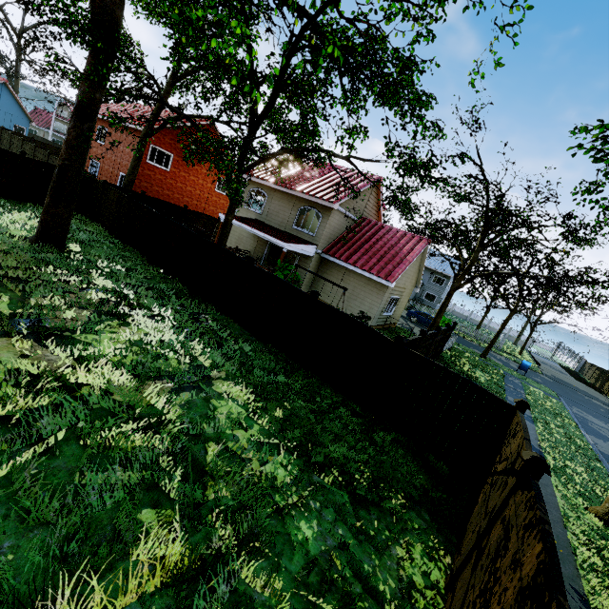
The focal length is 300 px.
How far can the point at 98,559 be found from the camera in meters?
3.37

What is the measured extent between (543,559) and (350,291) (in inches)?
674

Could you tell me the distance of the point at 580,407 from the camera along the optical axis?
76.0ft

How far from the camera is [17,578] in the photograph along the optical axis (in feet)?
9.97

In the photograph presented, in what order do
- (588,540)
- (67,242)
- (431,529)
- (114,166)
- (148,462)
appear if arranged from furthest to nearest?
(114,166), (67,242), (588,540), (431,529), (148,462)

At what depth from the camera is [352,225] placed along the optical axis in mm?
21609

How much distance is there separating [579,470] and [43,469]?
633 inches

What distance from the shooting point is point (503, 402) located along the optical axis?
274 inches

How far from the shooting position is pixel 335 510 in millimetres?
5242

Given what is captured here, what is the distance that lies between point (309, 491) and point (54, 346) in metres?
5.90

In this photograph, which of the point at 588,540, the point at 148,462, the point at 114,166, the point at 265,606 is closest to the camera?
the point at 265,606

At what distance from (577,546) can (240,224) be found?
1902cm

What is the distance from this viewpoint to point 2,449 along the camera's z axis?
4117 millimetres

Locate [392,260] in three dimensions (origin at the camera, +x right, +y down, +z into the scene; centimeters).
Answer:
(548, -276, 1897)

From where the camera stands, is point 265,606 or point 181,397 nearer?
point 265,606

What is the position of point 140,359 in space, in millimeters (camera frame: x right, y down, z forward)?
(-3818, 1273, 7082)

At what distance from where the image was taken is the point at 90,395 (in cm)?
561

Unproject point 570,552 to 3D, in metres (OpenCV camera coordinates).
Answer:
(5.94, 5.53, 6.80)

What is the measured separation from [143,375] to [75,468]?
2.63 m

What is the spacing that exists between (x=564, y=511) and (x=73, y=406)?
39.7 feet

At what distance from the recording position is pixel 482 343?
3575 centimetres

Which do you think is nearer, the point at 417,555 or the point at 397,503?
the point at 417,555

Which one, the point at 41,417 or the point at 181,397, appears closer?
the point at 41,417
